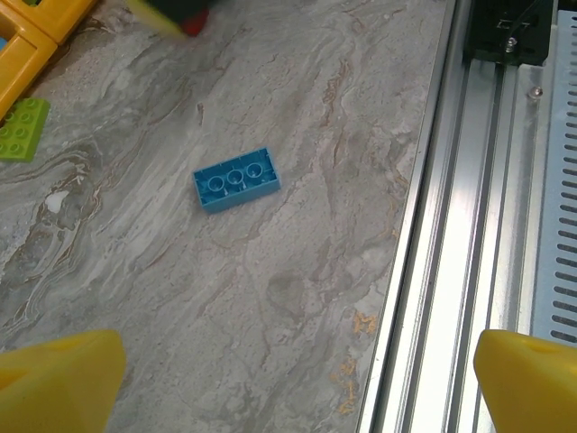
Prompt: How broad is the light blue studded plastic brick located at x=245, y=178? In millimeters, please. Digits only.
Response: 36

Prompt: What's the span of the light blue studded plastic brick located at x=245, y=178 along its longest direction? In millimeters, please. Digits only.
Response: 65

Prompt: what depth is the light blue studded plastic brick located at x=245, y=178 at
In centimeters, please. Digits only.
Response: 28.6

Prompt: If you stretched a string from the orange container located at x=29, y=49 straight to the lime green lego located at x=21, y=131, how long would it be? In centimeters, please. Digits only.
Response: 7.4

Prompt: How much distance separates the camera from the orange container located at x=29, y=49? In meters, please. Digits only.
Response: 0.318

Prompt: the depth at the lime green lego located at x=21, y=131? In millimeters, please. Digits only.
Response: 324

